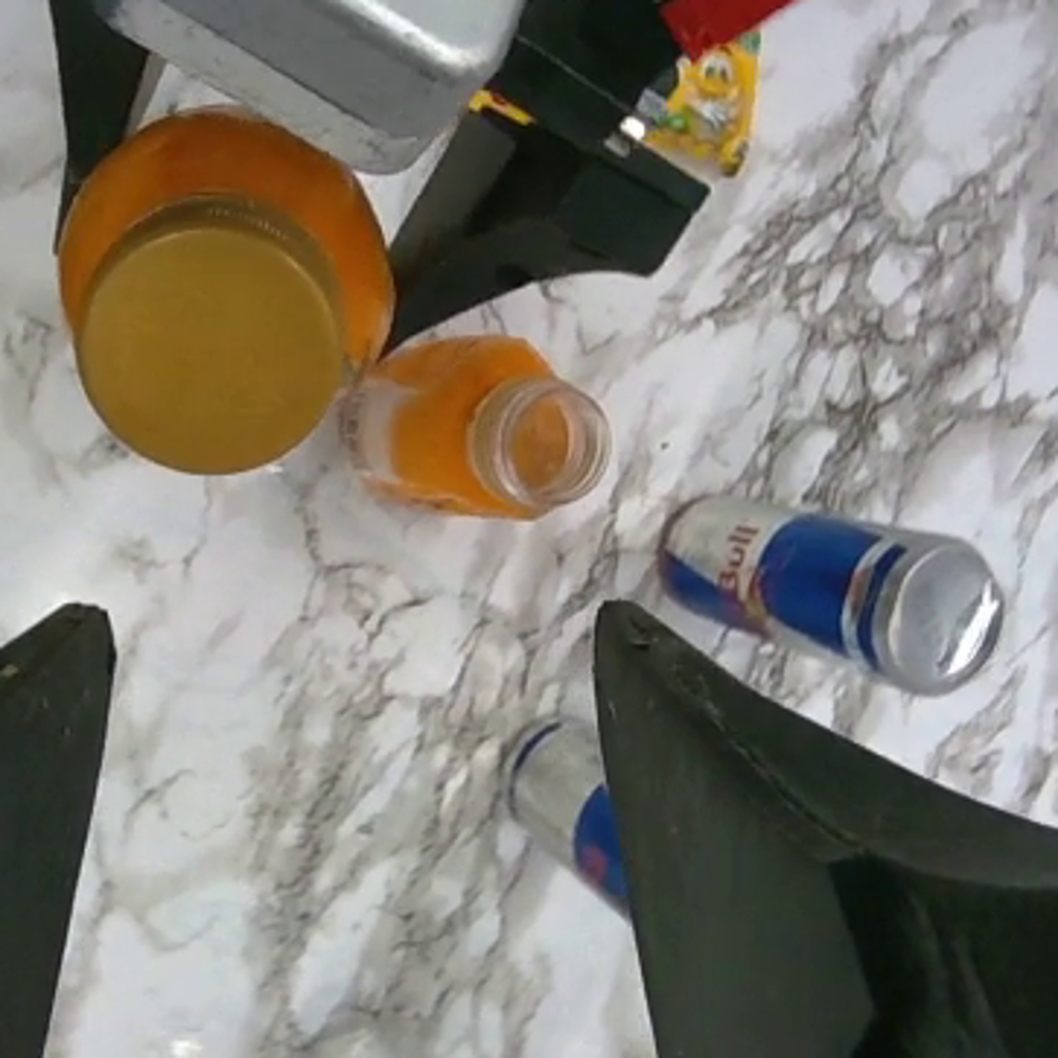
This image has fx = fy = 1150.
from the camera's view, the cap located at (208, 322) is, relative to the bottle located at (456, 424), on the left.
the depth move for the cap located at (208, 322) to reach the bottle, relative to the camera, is farther
